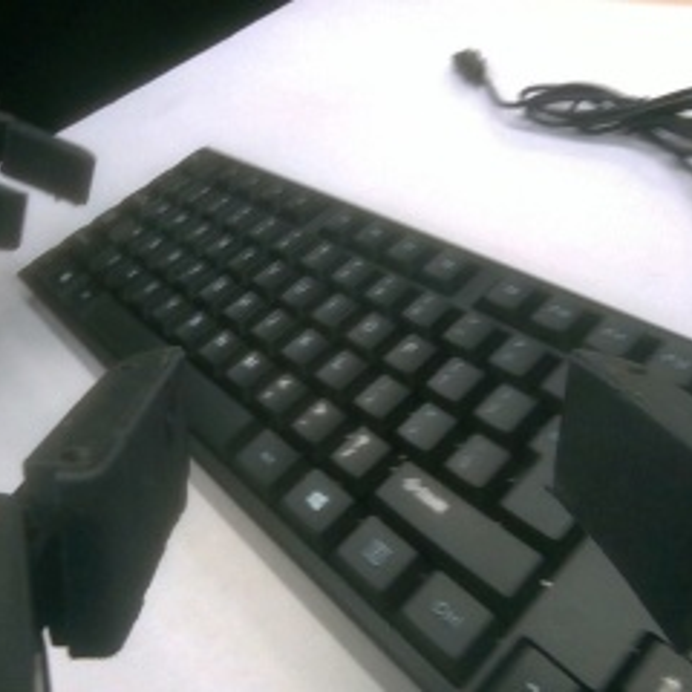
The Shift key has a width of 0.6 in.
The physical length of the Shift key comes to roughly 1.7 in.
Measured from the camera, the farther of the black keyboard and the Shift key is the black keyboard.
